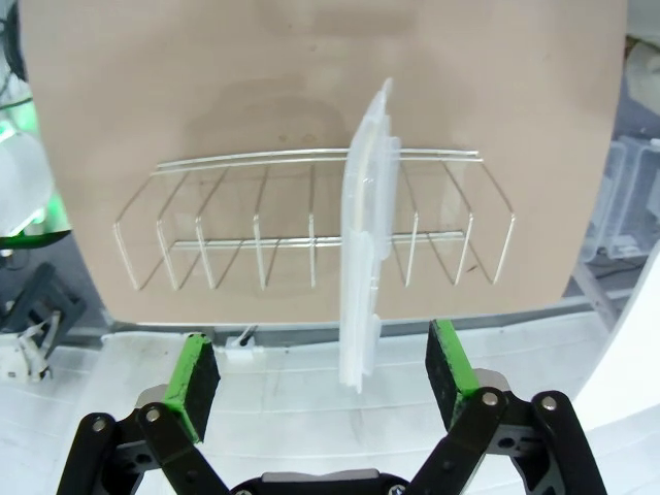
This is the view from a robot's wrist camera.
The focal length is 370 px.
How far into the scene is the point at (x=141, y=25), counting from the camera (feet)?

0.8 feet

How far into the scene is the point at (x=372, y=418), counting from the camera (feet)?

4.6 feet

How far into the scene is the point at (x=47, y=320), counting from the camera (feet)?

5.0 feet

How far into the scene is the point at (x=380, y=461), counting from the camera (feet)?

4.1 feet

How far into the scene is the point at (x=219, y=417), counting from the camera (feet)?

4.7 feet

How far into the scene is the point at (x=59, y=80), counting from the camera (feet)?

0.9 feet

